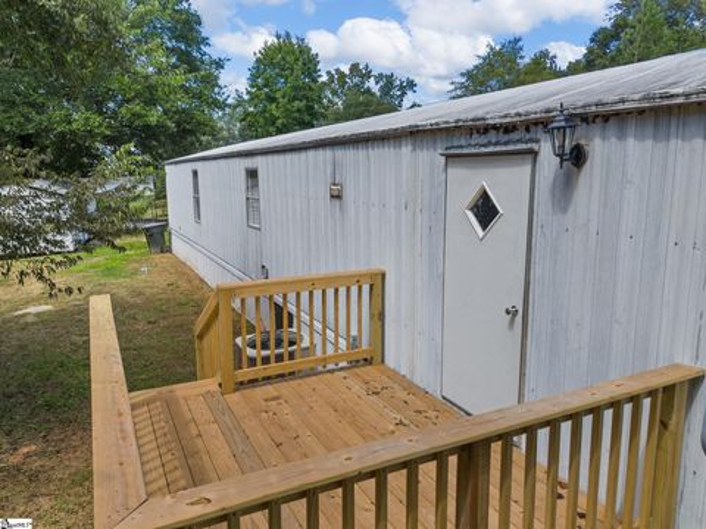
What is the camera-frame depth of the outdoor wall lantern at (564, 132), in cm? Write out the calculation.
Opposite edges: (560, 104), (582, 167)
Actual size across the view ≈ 36.6 cm
Apparent size = sqrt((582 - 560)^2 + (167 - 104)^2) = 67 px
Focal length ≈ 520 px
Depth = focal length * actual size / apparent size = 520 * 36.6 / 67 = 284.1 cm
